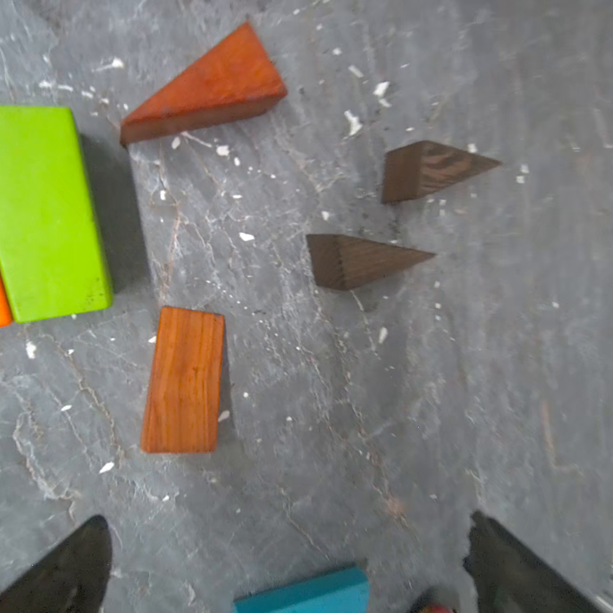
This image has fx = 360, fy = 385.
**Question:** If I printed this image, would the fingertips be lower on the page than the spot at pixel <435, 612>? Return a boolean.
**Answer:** False.

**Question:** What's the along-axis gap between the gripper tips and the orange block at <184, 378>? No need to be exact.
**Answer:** Around 7 centimeters forward.

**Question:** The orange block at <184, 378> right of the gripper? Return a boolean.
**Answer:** False

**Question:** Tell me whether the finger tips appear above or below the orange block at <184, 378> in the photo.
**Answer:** In the photo, the finger tips are below the orange block at <184, 378>.

